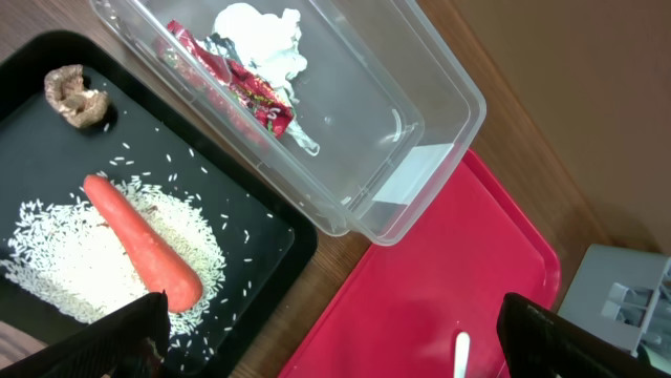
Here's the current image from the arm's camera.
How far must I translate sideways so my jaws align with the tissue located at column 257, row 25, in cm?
Looks like 7.3 centimetres to the left.
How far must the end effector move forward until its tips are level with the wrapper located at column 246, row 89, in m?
0.238 metres more.
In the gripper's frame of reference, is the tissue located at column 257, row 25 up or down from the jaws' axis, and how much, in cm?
Move 7.1 centimetres up.
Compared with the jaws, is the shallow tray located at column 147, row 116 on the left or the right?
Pretty sure it's left.
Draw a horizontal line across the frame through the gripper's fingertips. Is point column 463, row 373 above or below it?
Point column 463, row 373 appears below the gripper's fingertips in the frame.
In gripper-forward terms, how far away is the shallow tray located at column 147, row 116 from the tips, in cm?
I'd say 22.5 centimetres.
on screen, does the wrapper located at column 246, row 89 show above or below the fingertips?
In the picture, the wrapper located at column 246, row 89 is above the fingertips.
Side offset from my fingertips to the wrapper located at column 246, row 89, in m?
Approximately 0.079 metres to the left.
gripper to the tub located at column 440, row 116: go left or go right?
Pretty sure it's right.
